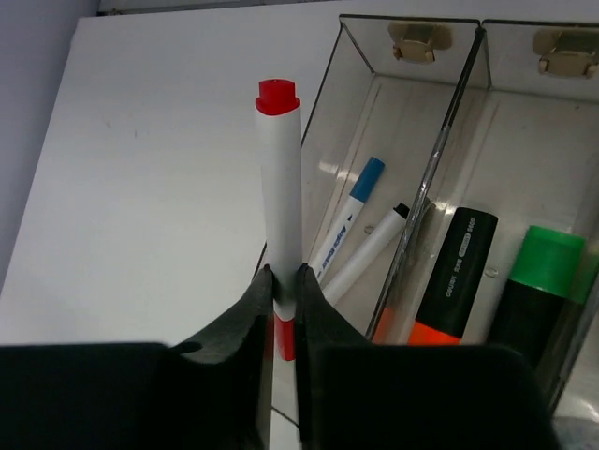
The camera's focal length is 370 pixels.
How do the point at (x=110, y=64) and the point at (x=473, y=225) compare, which is closer to the camera? -> point at (x=473, y=225)
How far away does the point at (x=36, y=375) sit from the point where this was shot in centimeters? No need to be exact. Leave out the unit. -> 3
depth check: the point at (x=388, y=322) beyond the point at (x=45, y=285)? True or false? -> False.
Which is nearer to us in this shot, the point at (x=396, y=110) or the point at (x=36, y=179)? -> point at (x=396, y=110)
How far would I have to move to get from the point at (x=36, y=375) to the point at (x=473, y=225) in a straight line in centimeters? No need to be exact. Leave out the unit. -> 22
